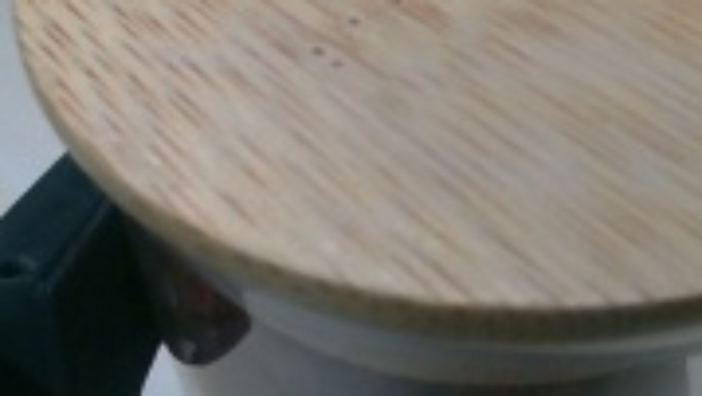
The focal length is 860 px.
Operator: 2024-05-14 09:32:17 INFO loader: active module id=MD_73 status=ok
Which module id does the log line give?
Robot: MD_73
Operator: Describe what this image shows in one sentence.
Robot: A blurry close-up of a round, light wooden lid on a whitish container, with a dark gripper-like part at the left edge.
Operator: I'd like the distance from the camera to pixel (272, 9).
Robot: 0.065 m
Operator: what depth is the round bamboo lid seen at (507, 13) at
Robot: 0.065 m
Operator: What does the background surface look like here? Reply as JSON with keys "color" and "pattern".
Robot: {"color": "whitish grey", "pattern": "plain"}
